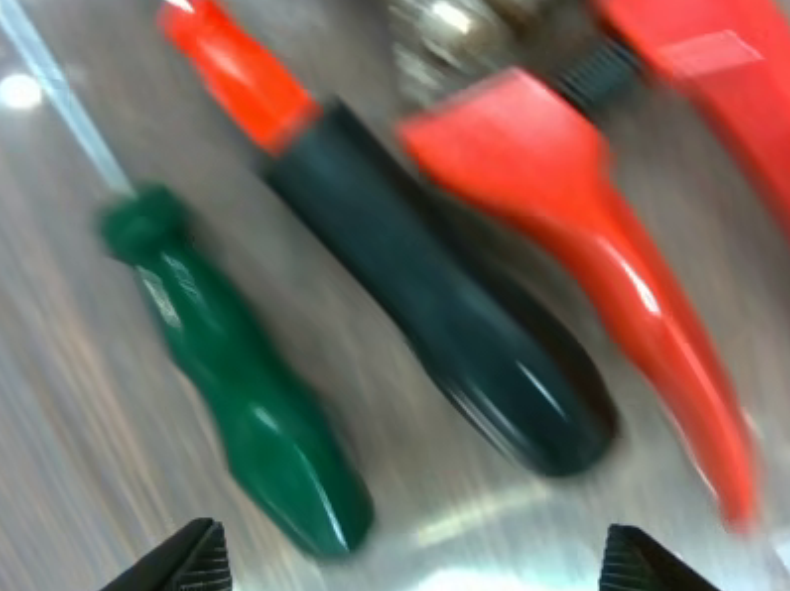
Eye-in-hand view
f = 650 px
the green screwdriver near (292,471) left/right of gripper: left
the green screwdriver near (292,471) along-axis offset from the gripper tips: 20 millimeters
